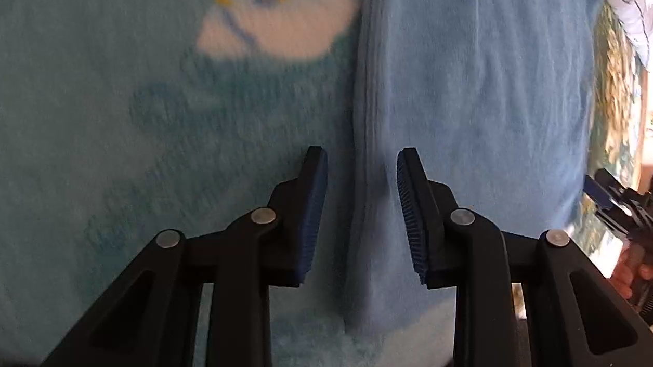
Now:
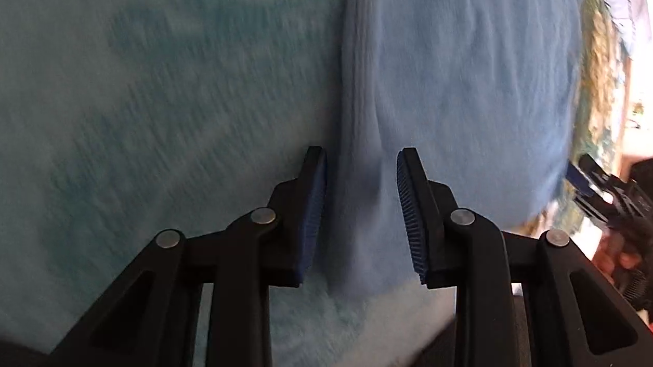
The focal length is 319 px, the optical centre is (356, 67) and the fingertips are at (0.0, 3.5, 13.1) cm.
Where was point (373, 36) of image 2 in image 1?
[383, 94]
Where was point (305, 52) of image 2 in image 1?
[317, 117]
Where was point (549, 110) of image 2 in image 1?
[562, 141]
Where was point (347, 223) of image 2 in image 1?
[362, 269]
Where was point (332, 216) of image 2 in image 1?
[348, 262]
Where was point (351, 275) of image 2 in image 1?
[366, 313]
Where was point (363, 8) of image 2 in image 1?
[372, 68]
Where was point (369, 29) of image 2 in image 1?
[379, 89]
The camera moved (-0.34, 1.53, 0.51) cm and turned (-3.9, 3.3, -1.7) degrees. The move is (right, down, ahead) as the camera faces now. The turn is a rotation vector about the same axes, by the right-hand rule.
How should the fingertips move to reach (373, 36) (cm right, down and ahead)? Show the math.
In image 1: (383, 94)
Lens distortion: small
Corrected for the turn = (383, 94) rotated by (3.9, -3.3, 1.7) degrees = (364, 73)
Shift in y = 73 − 36 = 37 px
Pixels from centre = 73 − 67 = 6 px
Depth = (focal length × move down − pixels from centre × move ahead) / shift = (319 × 1.53 − 6 × 0.51) / 37 = (488.07 − 3.06) / 37 = 485.01 / 37 = 13.1 cm
Right of the camera = (x − centre x) × depth / focal length = (373 − 356) × 13.1 / 319 = 0.7 cm
Down from the camera = (y − centre y) × depth / focal length = (36 − 67) × 13.1 / 319 = -1.3 cm
Offset = (right, down, depth) − fingertips = (0.7, -1.3, 13.1) − (0.0, 3.5, 13.1) = (0.7, -4.8, 0.0) cm
Between the fingers? no
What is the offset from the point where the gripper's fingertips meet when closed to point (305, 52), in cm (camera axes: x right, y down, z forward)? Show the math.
In image 1: (317, 117)
Lens distortion: small
Corrected for the turn = (317, 117) rotated by (3.9, -3.3, 1.7) degrees = (297, 94)
Shift in y = 94 − 52 = 42 px
Pixels from centre = 94 − 67 = 27 px
Depth = (focal length × move down − pixels from centre × move ahead) / shift = (319 × 1.53 − 27 × 0.51) / 42 = (488.07 − 13.77) / 42 = 474.3 / 42 = 11.3 cm
Right of the camera = (x − centre x) × depth / focal length = (305 − 356) × 11.3 / 319 = -1.8 cm
Down from the camera = (y − centre y) × depth / focal length = (52 − 67) × 11.3 / 319 = -0.5 cm
Offset = (right, down, depth) − fingertips = (-1.8, -0.5, 11.3) − (0.0, 3.5, 13.1) = (-1.8, -4.0, -1.8) cm
Between the fingers? no
